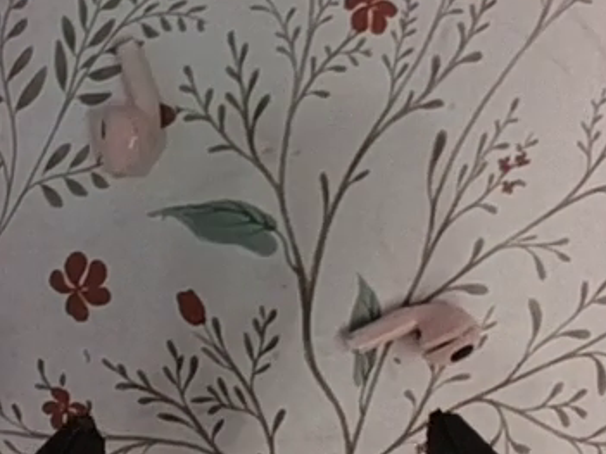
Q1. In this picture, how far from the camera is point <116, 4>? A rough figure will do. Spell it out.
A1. fourteen centimetres

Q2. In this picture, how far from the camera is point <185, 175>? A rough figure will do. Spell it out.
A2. fourteen centimetres

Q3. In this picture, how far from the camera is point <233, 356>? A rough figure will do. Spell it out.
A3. fifteen centimetres

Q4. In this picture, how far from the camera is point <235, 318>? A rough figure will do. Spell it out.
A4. fifteen centimetres

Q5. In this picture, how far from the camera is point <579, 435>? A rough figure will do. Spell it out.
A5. sixteen centimetres

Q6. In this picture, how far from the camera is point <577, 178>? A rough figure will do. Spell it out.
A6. sixteen centimetres

